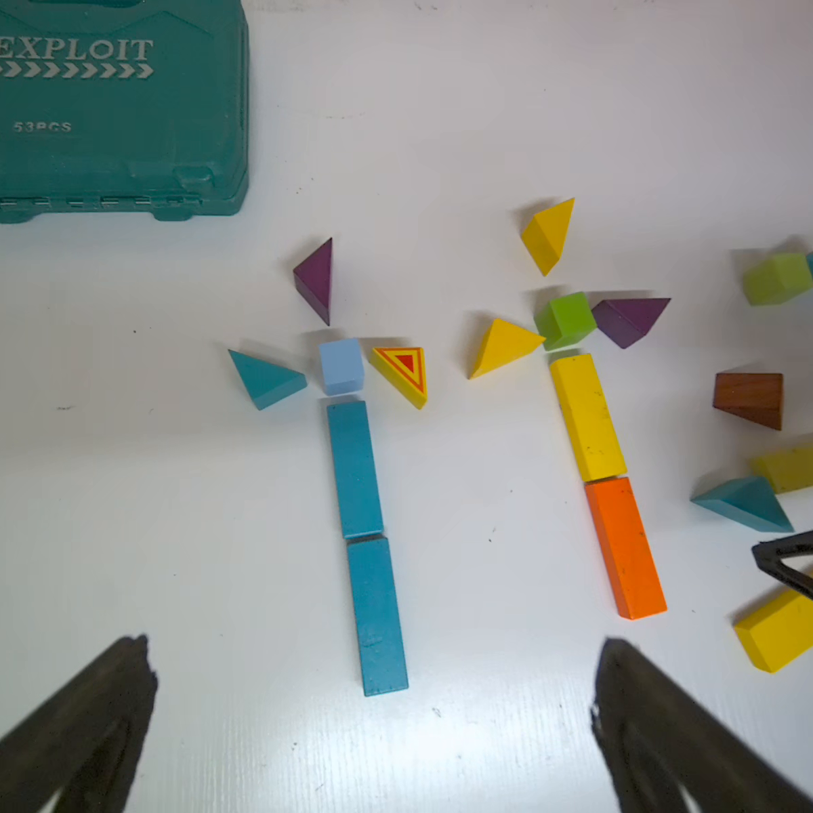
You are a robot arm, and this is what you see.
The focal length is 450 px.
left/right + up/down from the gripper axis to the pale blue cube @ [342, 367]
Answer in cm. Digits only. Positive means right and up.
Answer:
-2.2, -3.6
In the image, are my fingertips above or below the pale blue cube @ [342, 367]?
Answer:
below
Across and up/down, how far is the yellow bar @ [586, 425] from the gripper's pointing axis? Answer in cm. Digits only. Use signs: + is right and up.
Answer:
16.1, -8.0
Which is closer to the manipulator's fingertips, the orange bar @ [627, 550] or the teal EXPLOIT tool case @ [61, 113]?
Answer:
orange bar
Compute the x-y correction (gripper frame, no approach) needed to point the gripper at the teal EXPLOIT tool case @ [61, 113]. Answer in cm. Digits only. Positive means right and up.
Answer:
-22.7, 11.7
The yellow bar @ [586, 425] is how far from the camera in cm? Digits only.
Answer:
34.4
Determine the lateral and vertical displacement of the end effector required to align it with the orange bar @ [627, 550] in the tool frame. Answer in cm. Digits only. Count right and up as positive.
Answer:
18.1, -14.4
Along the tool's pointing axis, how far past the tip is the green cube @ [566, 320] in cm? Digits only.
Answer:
27.3
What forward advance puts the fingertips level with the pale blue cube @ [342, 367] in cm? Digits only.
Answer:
23.8
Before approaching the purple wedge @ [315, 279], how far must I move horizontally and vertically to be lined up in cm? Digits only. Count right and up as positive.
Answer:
-4.3, 1.3
